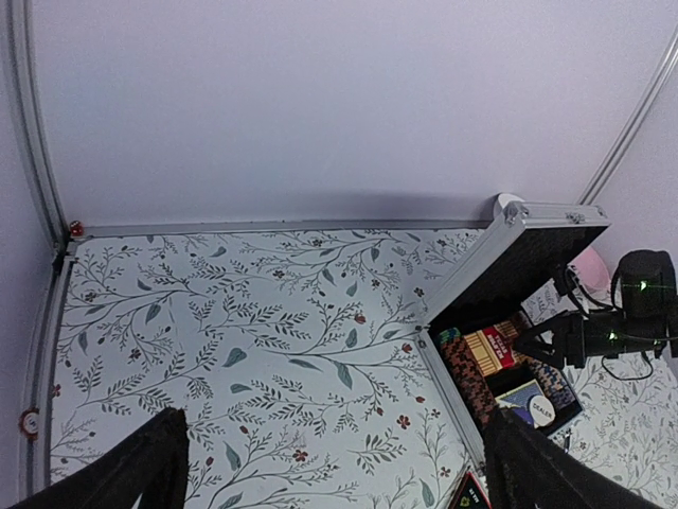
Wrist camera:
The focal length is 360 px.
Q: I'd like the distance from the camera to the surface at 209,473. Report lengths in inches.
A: 12 in
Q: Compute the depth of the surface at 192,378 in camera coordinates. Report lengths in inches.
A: 14 in
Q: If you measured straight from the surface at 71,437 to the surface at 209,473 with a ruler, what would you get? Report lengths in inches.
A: 6 in
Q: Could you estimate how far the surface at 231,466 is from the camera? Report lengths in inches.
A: 12 in
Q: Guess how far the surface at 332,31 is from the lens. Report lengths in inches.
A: 15 in
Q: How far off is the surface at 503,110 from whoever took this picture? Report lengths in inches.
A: 22 in
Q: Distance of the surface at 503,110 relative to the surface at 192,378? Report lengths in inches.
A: 25 in
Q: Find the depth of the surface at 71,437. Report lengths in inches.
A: 10 in
